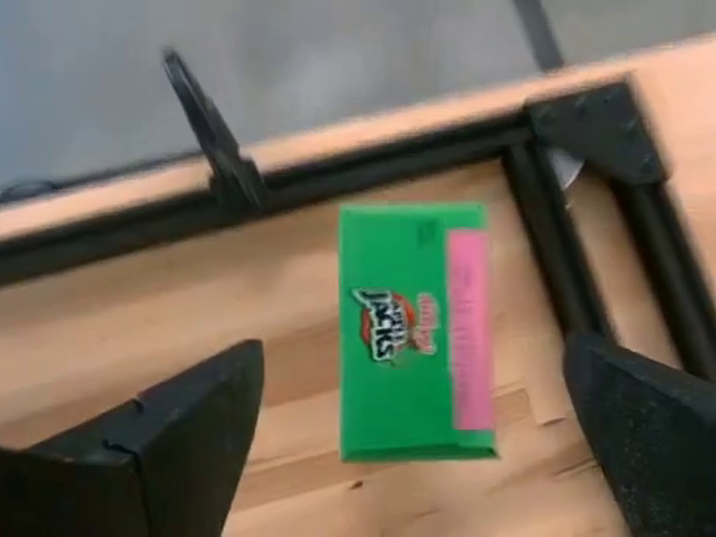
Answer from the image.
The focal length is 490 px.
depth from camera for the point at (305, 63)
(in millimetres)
From the lens, the point at (305, 63) is about 847 mm away.
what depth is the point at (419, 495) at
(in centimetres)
Seen from the camera, the point at (419, 495) lies at a depth of 23.3 cm.
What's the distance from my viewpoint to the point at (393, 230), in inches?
The depth of the point at (393, 230) is 5.2 in.
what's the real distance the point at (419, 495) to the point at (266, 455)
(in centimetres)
In the real scene, the point at (419, 495) and the point at (266, 455) are separated by 7.8 cm, point to point.
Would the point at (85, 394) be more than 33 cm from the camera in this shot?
no
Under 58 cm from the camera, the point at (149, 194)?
yes
